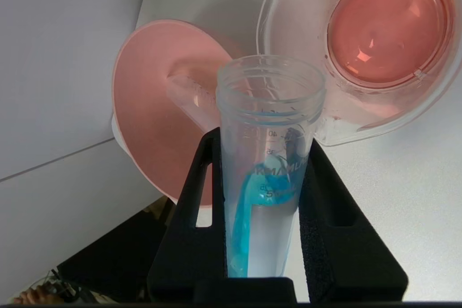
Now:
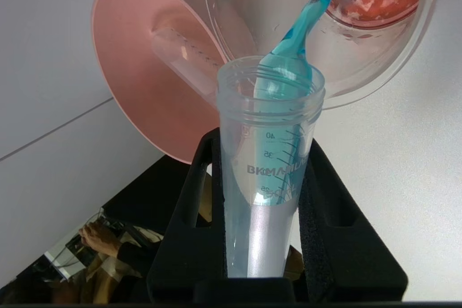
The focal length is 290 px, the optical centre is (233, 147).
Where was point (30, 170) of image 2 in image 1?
[0, 208]
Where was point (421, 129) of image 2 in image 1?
[418, 184]
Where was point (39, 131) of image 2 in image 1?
[24, 165]
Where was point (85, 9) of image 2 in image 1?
[103, 52]
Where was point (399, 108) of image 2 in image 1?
[397, 163]
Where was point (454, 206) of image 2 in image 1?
[451, 264]
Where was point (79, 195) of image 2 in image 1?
[42, 246]
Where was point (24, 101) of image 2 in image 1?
[20, 130]
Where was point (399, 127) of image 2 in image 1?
[397, 182]
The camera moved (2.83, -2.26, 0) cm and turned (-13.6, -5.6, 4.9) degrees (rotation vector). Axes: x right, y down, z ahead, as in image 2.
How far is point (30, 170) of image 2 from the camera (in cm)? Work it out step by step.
In image 1: (0, 208)
Lens distortion: small
With the camera's turn undone = (0, 208) rotated by (13.6, 5.6, -4.9) degrees = (51, 153)
Shift in x = 51 - 30 = 21 px
Pixels from centre = 51 - 233 = -182 px
Depth = (focal length * move right - pixels from centre * move ahead) / shift = (290 * 2.83 - (-182) * 0) / 21 = (820.7 - 0) / 21 = 820.7 / 21 = 39.1 cm
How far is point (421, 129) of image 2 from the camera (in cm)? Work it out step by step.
In image 1: (418, 184)
Lens distortion: small
With the camera's turn undone = (418, 184) rotated by (13.6, 5.6, -4.9) degrees = (461, 97)
Shift in x = 461 - 421 = 40 px
Pixels from centre = 461 - 233 = 228 px
Depth = (focal length * move right - pixels from centre * move ahead) / shift = (290 * 2.83 - 228 * 0) / 40 = (820.7 - 0) / 40 = 820.7 / 40 = 20.5 cm
